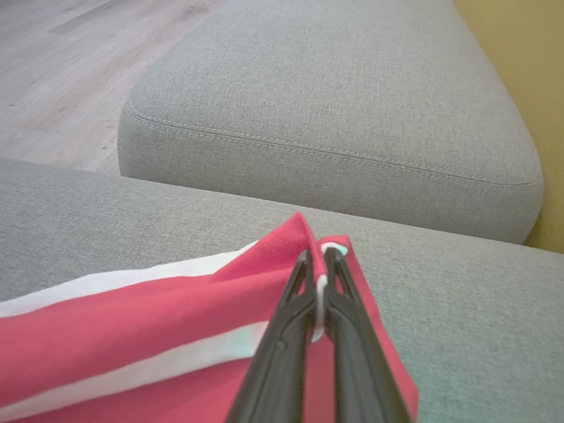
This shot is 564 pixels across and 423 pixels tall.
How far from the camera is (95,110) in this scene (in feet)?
3.095

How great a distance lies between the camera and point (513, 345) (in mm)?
142

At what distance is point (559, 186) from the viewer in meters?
0.326

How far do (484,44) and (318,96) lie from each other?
54.6 cm

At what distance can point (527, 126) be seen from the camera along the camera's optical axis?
0.402 metres

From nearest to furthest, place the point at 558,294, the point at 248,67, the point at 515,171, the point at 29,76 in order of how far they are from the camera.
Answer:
the point at 558,294 → the point at 515,171 → the point at 248,67 → the point at 29,76

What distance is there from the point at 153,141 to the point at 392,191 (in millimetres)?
278

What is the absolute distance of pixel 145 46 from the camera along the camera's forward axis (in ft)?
4.101

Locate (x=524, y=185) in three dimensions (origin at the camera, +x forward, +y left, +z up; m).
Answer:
(0.313, -0.288, 0.032)

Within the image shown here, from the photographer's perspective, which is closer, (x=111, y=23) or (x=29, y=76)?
(x=29, y=76)

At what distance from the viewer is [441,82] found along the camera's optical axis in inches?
15.13

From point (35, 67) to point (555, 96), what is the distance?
148.6cm

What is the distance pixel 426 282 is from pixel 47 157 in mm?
938

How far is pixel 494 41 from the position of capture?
1.905ft

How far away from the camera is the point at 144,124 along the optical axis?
14.08 inches

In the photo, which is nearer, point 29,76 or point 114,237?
point 114,237

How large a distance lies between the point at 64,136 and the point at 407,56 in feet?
2.922

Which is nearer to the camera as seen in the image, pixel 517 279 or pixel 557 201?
pixel 517 279

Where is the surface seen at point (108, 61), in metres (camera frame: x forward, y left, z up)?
(1.155, 0.623, 0.541)

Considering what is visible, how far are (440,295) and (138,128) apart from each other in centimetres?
35.6

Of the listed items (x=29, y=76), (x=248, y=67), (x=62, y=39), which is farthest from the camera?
(x=62, y=39)

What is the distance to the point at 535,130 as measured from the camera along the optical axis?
0.386 m

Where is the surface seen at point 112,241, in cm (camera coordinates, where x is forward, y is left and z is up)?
(19.1, 10.4, -1.9)
